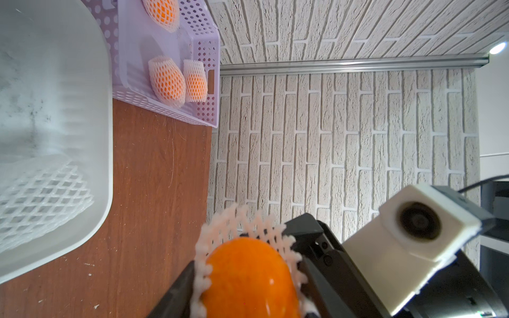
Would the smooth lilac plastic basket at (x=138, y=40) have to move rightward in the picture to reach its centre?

yes

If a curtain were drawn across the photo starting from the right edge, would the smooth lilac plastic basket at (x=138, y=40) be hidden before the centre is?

no

